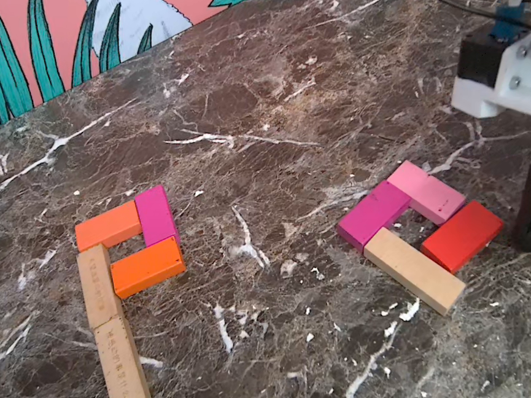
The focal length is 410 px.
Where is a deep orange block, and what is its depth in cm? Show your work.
Pixel: (156, 263)
Edges: (113, 283), (180, 252)
Apparent size = √((180 − 113)² + (283 − 252)²) = 74 px
Real size ≈ 6.2 cm
Distance from the camera = focal length × real size ÷ apparent size = 410 × 6.2 ÷ 74 = 34.4 cm
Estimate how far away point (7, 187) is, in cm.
45.8
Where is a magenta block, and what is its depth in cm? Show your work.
Pixel: (380, 207)
Edges: (347, 240), (399, 189)
Apparent size = √((399 − 347)² + (240 − 189)²) = 73 px
Real size ≈ 6.4 cm
Distance from the camera = focal length × real size ÷ apparent size = 410 × 6.4 ÷ 73 = 35.9 cm
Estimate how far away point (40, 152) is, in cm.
48.2
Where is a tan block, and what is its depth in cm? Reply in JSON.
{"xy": [401, 261], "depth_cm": 32.3}
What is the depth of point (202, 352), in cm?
32.4
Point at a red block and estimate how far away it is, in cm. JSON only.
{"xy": [471, 230], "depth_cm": 32.7}
